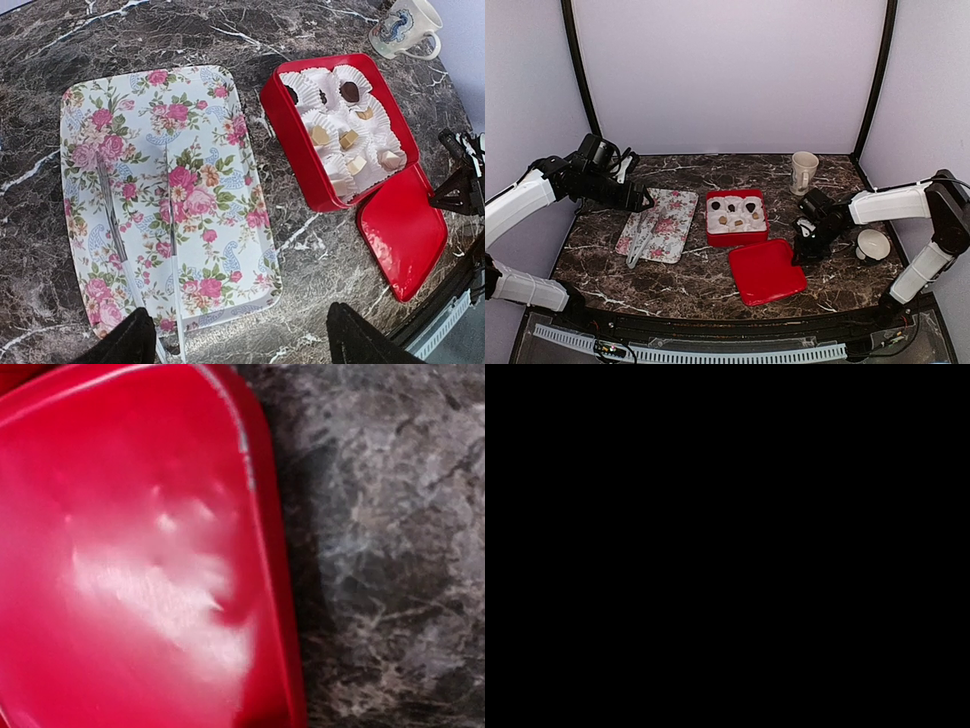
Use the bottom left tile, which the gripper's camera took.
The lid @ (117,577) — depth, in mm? 94
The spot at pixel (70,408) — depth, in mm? 83
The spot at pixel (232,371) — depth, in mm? 65
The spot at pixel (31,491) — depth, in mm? 98
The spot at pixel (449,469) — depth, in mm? 59
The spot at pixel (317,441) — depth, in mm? 67
